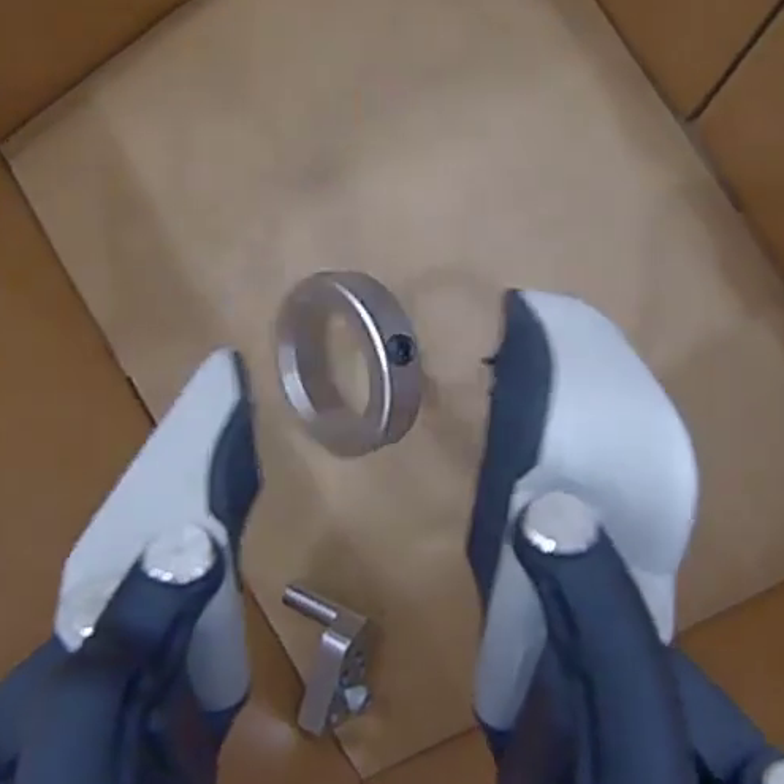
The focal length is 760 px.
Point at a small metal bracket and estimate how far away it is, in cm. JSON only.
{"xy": [338, 686], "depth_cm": 26.3}
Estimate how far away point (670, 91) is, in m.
0.25
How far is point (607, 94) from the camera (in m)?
0.26
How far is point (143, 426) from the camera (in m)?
0.29
